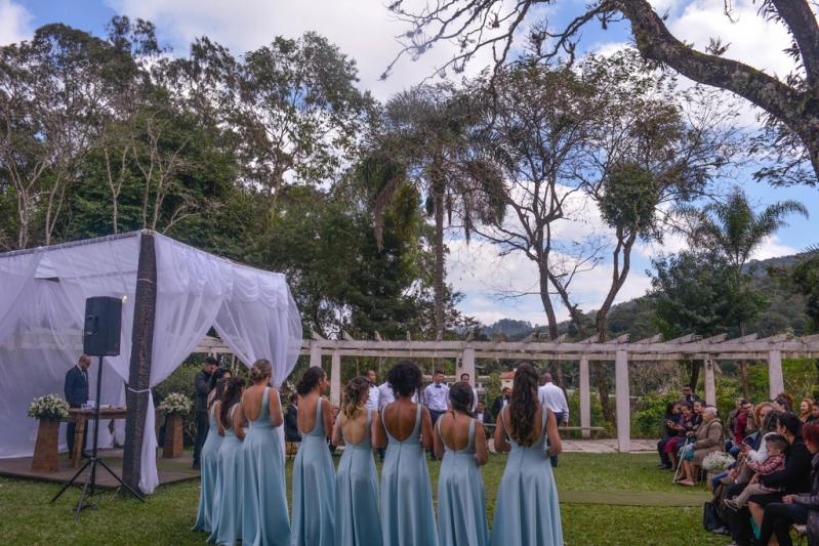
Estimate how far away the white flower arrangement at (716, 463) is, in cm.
776.2
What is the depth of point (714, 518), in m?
6.746
